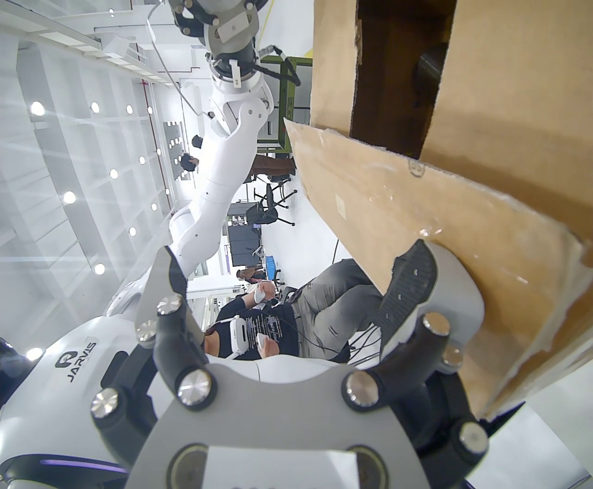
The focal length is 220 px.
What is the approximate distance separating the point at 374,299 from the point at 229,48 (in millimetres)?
926

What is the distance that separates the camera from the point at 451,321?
7.1 cm

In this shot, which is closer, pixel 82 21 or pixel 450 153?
pixel 450 153

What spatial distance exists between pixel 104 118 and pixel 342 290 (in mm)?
8442

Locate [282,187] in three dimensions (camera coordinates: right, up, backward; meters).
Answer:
(-0.123, 0.820, -3.847)

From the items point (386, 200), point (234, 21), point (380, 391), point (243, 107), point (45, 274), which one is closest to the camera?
point (380, 391)

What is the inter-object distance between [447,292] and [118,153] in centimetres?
869.0

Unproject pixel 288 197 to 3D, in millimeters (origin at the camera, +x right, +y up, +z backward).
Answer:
(-17, 602, -3518)

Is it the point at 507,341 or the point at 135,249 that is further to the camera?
the point at 135,249

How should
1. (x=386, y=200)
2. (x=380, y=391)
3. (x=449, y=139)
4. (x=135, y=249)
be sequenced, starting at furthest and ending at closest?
(x=135, y=249) → (x=386, y=200) → (x=449, y=139) → (x=380, y=391)

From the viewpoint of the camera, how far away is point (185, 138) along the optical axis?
23.512 ft

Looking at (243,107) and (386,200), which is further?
(243,107)

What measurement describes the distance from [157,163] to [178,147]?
42.08 inches

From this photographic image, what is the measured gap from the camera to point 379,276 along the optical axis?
17.2 centimetres

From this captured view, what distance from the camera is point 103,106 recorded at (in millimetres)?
6090

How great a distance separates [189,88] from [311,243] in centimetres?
688.5

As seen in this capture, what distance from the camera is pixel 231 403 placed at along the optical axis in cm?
5.5

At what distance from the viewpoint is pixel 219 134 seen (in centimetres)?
40.0

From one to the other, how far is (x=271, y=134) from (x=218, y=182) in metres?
1.68

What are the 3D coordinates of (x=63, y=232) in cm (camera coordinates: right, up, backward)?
(-536.2, 5.4, -496.6)

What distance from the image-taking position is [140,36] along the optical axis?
5.58m

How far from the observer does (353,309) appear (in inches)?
37.01

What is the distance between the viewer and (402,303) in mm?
84
